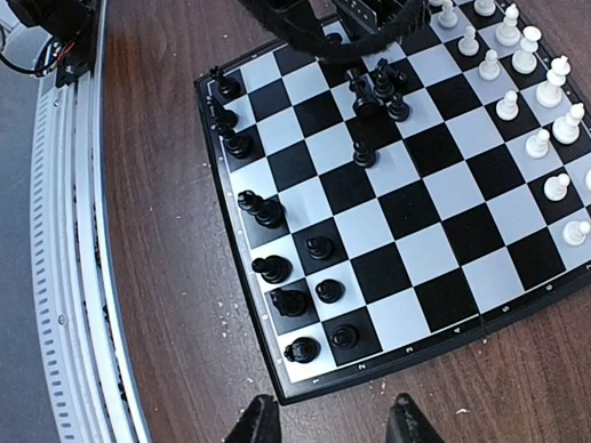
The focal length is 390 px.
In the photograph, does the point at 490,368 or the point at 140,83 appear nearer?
the point at 490,368

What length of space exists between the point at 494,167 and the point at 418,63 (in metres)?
0.098

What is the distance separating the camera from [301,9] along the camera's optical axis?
8.59 inches

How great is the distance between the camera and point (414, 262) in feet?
0.770

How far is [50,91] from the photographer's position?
0.445m

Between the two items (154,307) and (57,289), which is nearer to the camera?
(154,307)

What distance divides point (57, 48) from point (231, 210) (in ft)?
1.463

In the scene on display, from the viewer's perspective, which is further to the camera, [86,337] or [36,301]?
[36,301]

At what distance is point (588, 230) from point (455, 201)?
8.8 cm

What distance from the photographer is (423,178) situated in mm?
244

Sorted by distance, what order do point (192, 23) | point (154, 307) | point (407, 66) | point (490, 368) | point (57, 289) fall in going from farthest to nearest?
1. point (192, 23)
2. point (57, 289)
3. point (154, 307)
4. point (407, 66)
5. point (490, 368)

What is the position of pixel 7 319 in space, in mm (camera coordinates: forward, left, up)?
(374, 351, -121)

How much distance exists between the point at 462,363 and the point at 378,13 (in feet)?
0.702

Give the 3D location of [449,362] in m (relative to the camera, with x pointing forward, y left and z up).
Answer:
(0.228, -0.099, -0.093)

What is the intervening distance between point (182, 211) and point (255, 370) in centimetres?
14.3

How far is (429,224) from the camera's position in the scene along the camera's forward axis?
236 mm

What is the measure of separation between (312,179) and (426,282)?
10.4 centimetres

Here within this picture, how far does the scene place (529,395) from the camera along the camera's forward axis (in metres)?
0.204

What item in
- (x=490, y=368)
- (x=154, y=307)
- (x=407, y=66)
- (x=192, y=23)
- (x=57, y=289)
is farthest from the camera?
(x=192, y=23)

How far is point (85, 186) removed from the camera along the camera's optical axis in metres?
0.371

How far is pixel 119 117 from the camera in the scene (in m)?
0.380

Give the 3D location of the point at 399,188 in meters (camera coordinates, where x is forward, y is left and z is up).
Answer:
(0.248, -0.068, 0.021)

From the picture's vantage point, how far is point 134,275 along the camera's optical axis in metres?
0.324
